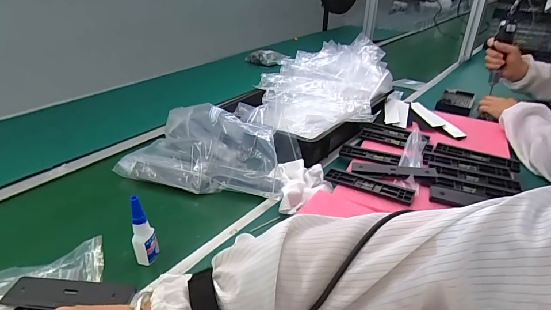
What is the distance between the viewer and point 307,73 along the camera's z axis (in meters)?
0.896

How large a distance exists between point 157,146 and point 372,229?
0.595 m

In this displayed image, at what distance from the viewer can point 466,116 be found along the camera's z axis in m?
0.943

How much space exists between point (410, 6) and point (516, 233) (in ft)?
8.849

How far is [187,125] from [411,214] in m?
0.576

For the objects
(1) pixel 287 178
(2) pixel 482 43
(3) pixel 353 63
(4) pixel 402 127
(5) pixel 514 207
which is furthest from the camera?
(2) pixel 482 43

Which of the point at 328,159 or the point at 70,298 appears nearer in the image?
the point at 70,298

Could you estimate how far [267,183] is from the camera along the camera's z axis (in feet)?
2.132

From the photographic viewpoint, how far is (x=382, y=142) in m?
0.775

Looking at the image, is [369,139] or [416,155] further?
[369,139]

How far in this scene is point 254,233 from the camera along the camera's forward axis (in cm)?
54.5

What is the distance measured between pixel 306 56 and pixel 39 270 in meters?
0.781

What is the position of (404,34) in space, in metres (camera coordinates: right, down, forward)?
(0.745, -0.695, 1.980)

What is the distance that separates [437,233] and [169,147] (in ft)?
2.050

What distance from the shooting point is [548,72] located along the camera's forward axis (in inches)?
38.08

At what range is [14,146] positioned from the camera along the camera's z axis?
39.32 inches

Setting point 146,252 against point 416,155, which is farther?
point 416,155

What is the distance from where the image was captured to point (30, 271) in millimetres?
496

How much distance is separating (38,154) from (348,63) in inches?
37.70

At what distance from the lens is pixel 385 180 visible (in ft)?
2.091

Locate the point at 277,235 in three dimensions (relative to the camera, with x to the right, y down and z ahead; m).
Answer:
(0.002, 0.074, 0.314)

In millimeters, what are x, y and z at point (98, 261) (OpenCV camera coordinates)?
(-249, 150, 482)

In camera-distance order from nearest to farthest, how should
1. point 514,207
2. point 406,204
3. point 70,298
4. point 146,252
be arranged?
point 514,207 → point 70,298 → point 146,252 → point 406,204
